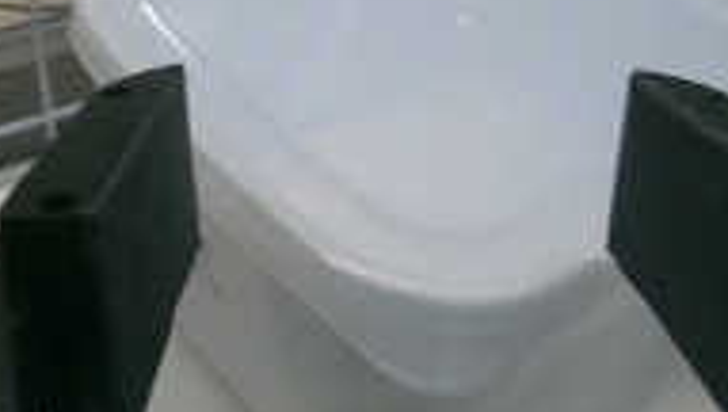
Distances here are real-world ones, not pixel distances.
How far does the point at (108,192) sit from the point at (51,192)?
0.6 centimetres.

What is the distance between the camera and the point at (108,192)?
7.9 centimetres.

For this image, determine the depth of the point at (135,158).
8.8 centimetres.

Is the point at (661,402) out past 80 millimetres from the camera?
Yes.

